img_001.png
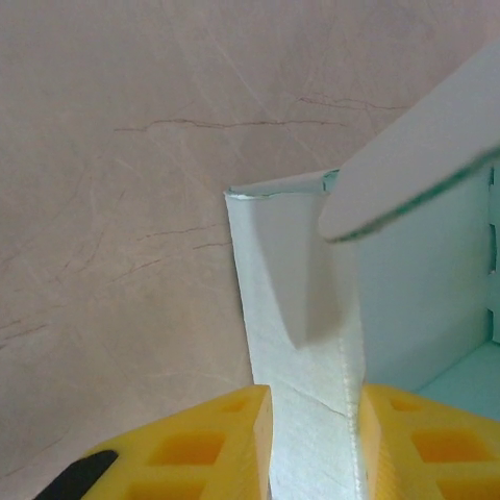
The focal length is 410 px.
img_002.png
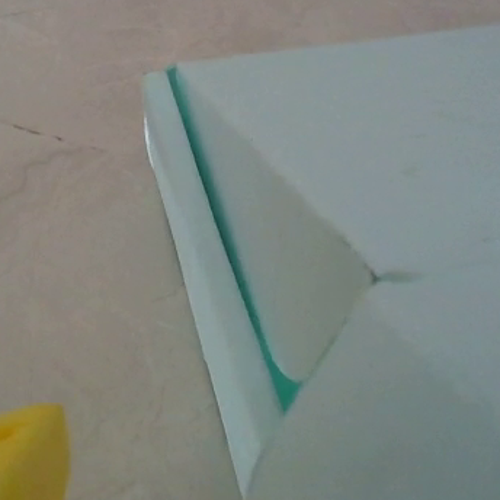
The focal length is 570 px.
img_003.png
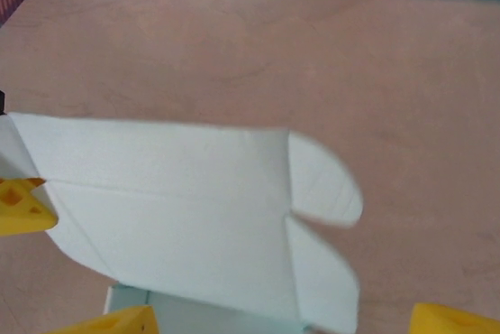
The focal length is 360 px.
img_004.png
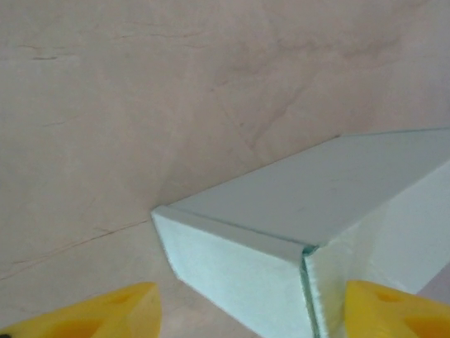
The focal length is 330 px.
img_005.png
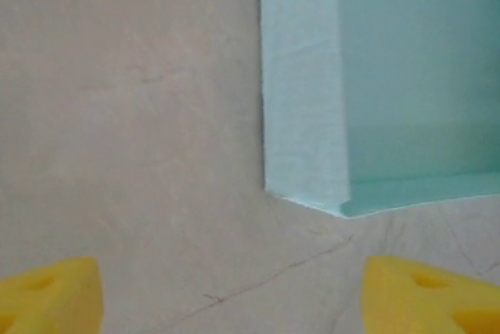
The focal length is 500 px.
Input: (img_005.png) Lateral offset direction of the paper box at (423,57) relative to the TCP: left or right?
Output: Right.
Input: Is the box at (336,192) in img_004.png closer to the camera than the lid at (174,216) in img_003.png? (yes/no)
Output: Yes.
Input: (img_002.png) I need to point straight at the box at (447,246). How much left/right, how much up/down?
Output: 0.031 metres to the right, 0.036 metres up.
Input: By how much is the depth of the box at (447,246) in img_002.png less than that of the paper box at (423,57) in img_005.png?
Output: 0.150 metres.
